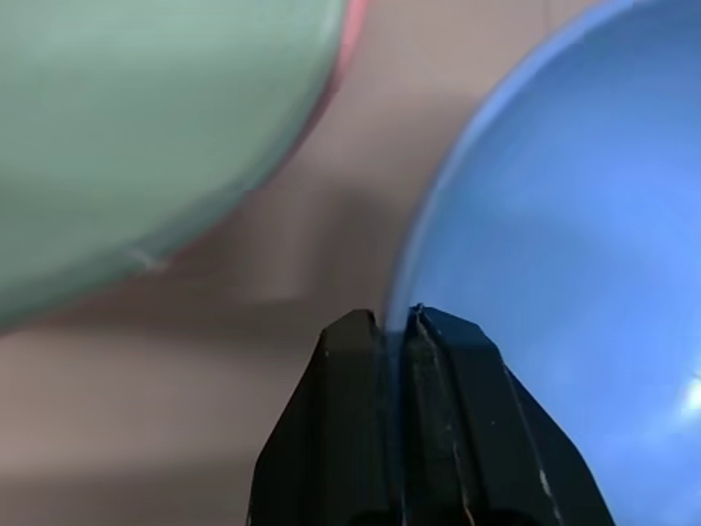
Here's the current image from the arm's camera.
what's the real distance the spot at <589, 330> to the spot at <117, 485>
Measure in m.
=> Roughly 0.102 meters
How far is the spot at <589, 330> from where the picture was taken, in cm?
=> Roughly 13.2 centimeters
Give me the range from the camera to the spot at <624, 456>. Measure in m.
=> Roughly 0.140 meters
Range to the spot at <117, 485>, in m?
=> Roughly 0.110 meters
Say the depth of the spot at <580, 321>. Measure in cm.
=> Roughly 13.1 centimeters
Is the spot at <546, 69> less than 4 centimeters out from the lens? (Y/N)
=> N
